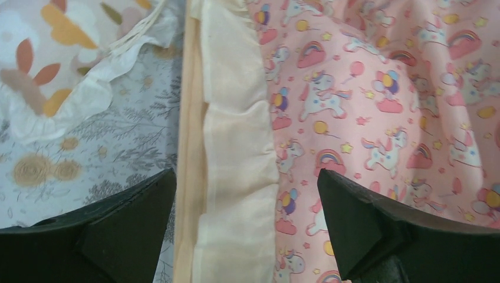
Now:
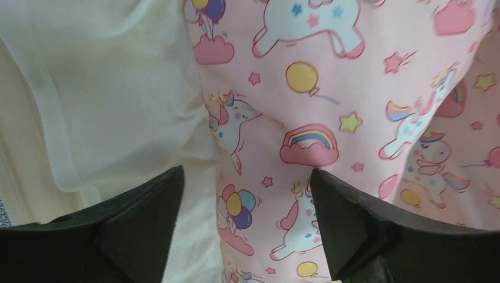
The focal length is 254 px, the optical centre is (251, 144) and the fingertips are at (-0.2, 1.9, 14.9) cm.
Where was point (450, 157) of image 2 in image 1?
[432, 192]
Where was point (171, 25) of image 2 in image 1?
[264, 115]
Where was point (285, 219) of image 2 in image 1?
[315, 206]
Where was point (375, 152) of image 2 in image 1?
[362, 165]
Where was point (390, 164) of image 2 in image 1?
[371, 173]
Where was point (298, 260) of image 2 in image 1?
[324, 238]
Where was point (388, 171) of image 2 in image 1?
[371, 178]
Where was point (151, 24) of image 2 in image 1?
[256, 114]
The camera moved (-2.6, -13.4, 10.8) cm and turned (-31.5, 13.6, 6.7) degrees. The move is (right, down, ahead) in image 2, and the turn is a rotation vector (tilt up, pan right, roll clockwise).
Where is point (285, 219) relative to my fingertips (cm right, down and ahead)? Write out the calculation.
Same point in image 1: (315, 206)
Lens distortion: small
With the camera's turn undone = (315, 206) rotated by (31.5, -13.6, -6.7) degrees = (251, 58)
Disparity in y = 58 - 219 = -161 px
Pixels from centre = 58 - 144 = -86 px
Depth = (focal length × move down - pixels from centre × move ahead) / disparity = (254 × (-13.4) - (-86) × 10.8) / (-161) = (-3403.6 - (-928.8)) / (-161) = -2474.8 / (-161) = 15.4 cm
Right of the camera = (x - centre x) × depth / focal length = (285 - 251) × 15.4 / 254 = 2.1 cm
Down from the camera = (y - centre y) × depth / focal length = (219 - 144) × 15.4 / 254 = 4.5 cm
Offset = (right, down, depth) - fingertips = (2.1, 4.5, 15.4) - (-0.2, 1.9, 14.9) = (2.3, 2.6, 0.5) cm
Would closing now pinch that exact spot? no
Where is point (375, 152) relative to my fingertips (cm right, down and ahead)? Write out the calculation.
Same point in image 1: (362, 165)
Lens distortion: small
With the camera's turn undone = (362, 165) rotated by (31.5, -13.6, -6.7) degrees = (297, 9)
Disparity in y = 9 - 152 = -143 px
Pixels from centre = 9 - 144 = -135 px
Depth = (focal length × move down - pixels from centre × move ahead) / disparity = (254 × (-13.4) - (-135) × 10.8) / (-143) = (-3403.6 - (-1458)) / (-143) = -1945.6 / (-143) = 13.6 cm
Right of the camera = (x - centre x) × depth / focal length = (375 - 251) × 13.6 / 254 = 6.6 cm
Down from the camera = (y - centre y) × depth / focal length = (152 - 144) × 13.6 / 254 = 0.4 cm
Offset = (right, down, depth) - fingertips = (6.6, 0.4, 13.6) - (-0.2, 1.9, 14.9) = (6.8, -1.5, -1.3) cm
Would closing now pinch that exact spot? no
